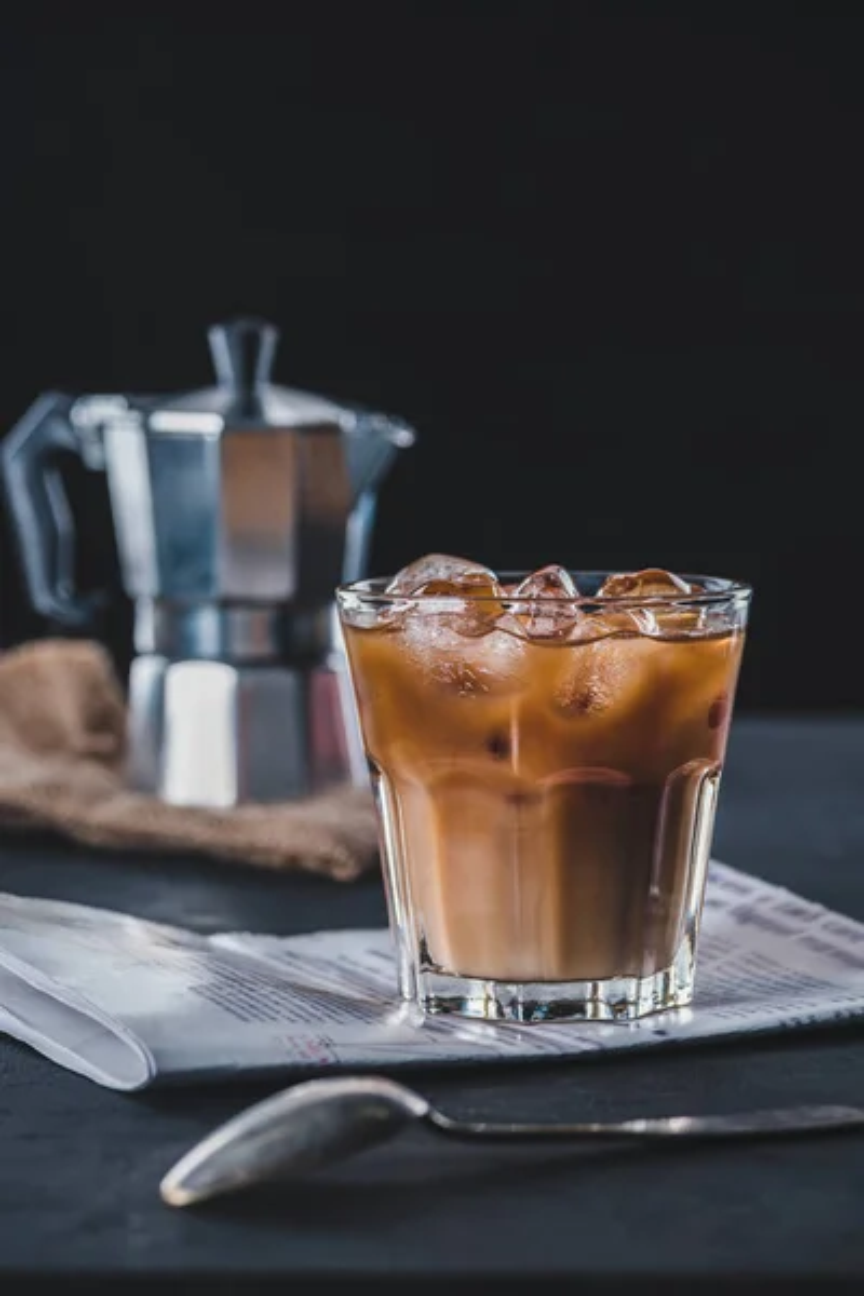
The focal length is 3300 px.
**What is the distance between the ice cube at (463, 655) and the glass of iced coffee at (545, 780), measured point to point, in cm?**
approximately 3.2 centimeters

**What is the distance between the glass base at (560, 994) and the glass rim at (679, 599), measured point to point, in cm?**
approximately 8.7 centimeters

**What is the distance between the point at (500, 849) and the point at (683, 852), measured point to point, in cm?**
approximately 4.4 centimeters

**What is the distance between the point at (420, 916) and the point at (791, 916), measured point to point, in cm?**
approximately 10.6 centimeters

